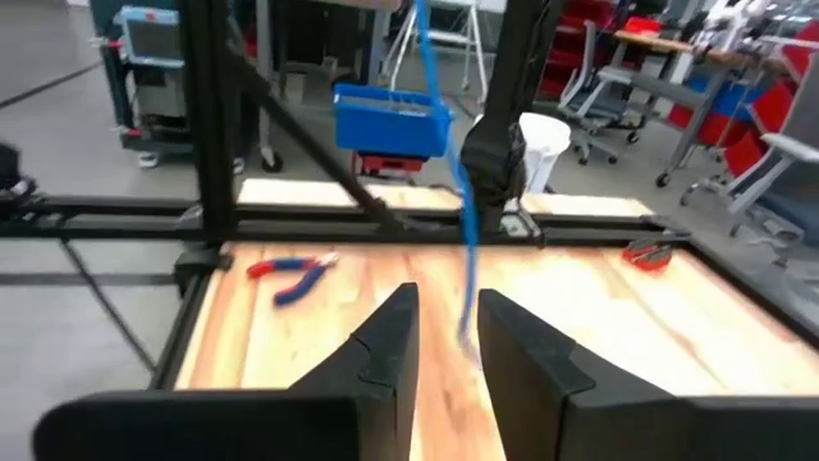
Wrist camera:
how far to the thin dark bar at <211, 106> from the fingertips 16.3 in
